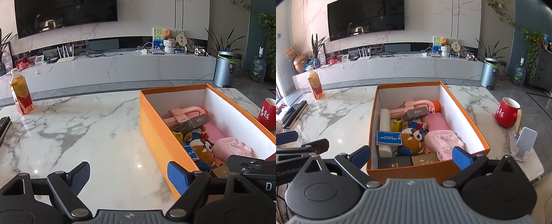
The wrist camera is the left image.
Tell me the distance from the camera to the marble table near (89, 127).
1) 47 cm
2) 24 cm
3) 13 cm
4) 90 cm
1)
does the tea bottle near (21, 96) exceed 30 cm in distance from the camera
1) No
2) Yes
2)
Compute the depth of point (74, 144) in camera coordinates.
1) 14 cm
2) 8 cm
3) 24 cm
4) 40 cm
4)
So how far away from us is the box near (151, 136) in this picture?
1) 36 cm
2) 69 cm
1)
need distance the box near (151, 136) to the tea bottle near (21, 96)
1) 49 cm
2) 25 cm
1)
